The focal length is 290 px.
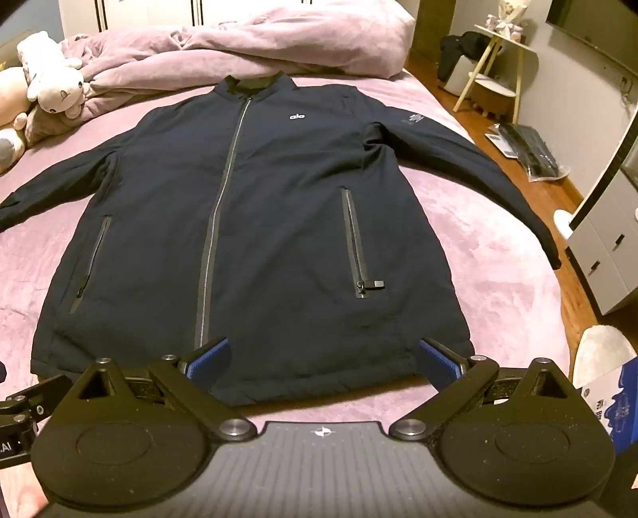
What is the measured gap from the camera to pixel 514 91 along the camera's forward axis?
1.542 meters

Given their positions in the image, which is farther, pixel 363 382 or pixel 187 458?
pixel 363 382

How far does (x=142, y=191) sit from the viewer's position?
392mm

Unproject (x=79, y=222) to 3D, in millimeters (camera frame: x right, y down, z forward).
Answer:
(-377, -71, 347)

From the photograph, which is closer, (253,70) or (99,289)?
(99,289)

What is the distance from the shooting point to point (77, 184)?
1.361ft

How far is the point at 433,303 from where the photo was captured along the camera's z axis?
0.971ft

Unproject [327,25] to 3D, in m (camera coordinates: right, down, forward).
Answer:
(0.015, -0.650, 0.601)

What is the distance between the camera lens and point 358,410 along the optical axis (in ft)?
0.860

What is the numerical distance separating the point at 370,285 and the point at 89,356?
0.326 meters

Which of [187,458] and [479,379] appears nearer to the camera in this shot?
[187,458]

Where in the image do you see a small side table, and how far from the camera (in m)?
(495, 86), 1.559 m

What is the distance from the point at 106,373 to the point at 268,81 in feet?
2.527

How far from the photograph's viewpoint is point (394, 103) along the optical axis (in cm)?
62.3

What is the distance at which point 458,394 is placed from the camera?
6.7cm

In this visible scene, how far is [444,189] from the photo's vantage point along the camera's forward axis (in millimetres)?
429

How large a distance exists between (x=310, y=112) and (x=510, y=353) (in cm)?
52.8

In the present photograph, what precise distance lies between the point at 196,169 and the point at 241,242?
188mm
